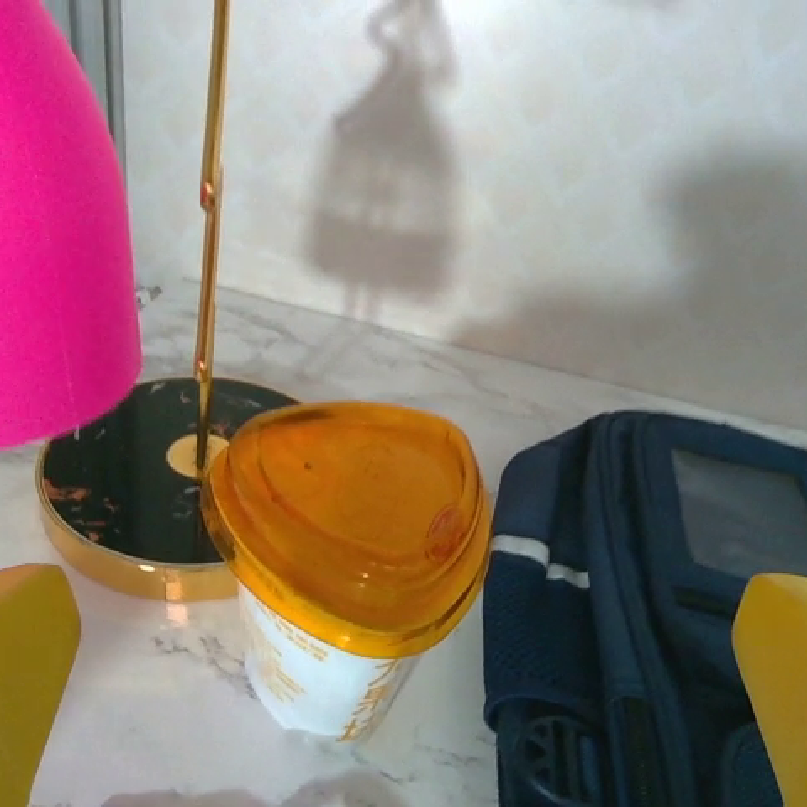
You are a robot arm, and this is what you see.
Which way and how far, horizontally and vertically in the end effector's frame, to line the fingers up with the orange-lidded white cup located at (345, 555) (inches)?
Go 0.7in to the left and 2.5in down.
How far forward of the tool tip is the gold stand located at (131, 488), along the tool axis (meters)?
Around 0.183m to go.
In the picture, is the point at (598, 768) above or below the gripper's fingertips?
In the picture, the point at (598, 768) is below the gripper's fingertips.
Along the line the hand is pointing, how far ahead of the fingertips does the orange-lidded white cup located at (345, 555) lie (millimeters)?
79mm forward.
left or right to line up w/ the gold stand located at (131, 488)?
Left!
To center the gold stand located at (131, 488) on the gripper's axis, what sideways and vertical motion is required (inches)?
You'd move 5.2in to the left and 4.7in down.
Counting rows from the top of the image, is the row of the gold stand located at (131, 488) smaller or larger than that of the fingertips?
The row number is smaller for the gold stand located at (131, 488).
